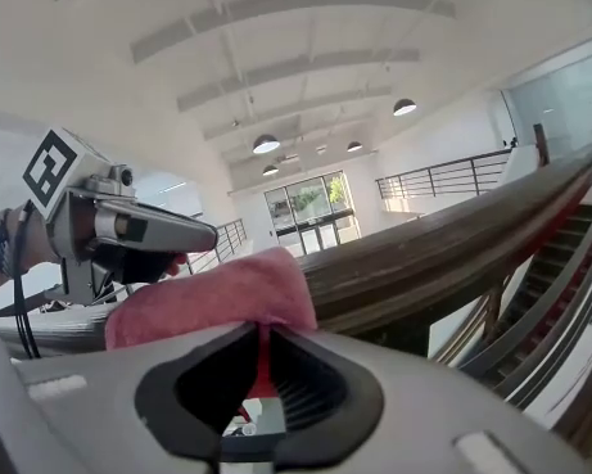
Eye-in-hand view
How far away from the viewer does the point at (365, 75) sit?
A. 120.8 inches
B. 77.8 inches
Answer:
A. 120.8 inches
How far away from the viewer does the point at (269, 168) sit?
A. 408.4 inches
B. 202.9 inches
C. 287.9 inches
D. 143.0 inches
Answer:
B. 202.9 inches
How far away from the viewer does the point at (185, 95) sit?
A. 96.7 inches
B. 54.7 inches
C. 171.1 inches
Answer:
A. 96.7 inches
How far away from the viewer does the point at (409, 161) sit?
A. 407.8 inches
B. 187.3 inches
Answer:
B. 187.3 inches
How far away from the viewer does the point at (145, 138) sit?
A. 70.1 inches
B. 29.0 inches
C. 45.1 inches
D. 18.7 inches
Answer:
A. 70.1 inches
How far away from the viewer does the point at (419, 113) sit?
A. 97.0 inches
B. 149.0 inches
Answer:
B. 149.0 inches
